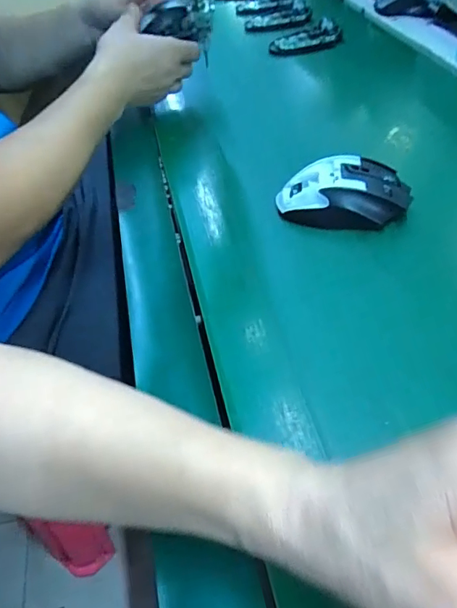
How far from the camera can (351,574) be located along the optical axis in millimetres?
173

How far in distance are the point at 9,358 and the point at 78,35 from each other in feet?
1.831

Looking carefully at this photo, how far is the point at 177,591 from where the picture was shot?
241 millimetres

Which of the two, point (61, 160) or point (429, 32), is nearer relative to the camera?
point (61, 160)

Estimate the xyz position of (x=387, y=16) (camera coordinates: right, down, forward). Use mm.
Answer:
(273, -493, 827)

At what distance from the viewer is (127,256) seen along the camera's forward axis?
42.1 centimetres

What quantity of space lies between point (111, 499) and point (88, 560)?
35.90 inches

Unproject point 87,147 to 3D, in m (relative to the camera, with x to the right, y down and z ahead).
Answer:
(-0.141, -0.157, 0.485)

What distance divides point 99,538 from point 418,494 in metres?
0.996

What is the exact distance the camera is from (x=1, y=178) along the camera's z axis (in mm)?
436

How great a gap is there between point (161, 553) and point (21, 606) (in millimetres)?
937

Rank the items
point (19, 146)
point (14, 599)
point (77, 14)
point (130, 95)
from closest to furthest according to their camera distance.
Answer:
point (19, 146), point (130, 95), point (77, 14), point (14, 599)

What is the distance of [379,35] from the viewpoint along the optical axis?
85.3 centimetres

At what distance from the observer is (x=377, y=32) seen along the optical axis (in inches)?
33.57

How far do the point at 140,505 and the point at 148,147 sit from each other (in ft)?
1.596

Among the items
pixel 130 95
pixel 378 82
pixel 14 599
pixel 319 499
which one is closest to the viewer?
pixel 319 499

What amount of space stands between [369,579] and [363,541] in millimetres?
12

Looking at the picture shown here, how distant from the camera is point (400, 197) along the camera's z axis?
1.433 feet

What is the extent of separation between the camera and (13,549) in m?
1.042

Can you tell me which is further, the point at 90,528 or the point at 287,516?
the point at 90,528

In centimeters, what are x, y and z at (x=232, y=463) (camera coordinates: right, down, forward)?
(0.1, 6.6, 20.6)

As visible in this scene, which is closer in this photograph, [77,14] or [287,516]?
[287,516]

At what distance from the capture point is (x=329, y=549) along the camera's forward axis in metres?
0.176
